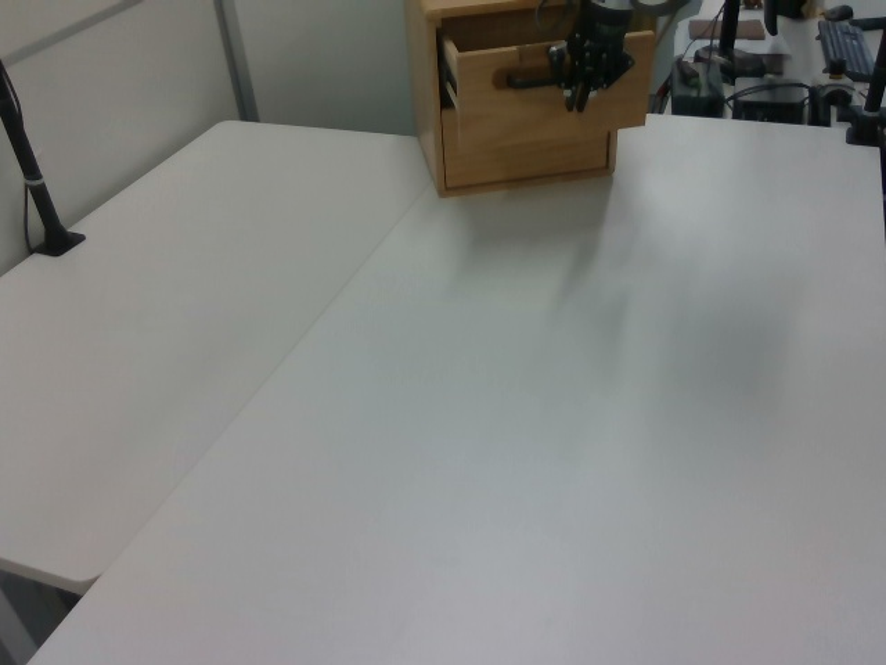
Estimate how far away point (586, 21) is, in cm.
115.6
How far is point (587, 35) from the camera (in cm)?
116.6
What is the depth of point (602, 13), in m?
1.142
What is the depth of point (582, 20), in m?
1.161
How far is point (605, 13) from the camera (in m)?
1.144
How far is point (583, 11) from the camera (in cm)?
115.3
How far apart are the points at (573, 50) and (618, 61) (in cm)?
7.7
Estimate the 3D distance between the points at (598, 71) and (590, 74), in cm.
2.1
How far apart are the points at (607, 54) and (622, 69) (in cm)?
4.5
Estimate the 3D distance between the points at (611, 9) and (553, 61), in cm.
11.6
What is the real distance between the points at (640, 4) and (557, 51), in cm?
21.5
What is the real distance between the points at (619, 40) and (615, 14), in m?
0.041
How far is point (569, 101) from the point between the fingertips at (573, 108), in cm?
2.1
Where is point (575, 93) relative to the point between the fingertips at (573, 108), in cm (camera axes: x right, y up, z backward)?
-0.3, 1.4, 3.4
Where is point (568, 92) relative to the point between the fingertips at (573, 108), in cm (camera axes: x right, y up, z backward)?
-1.3, 1.6, 3.2
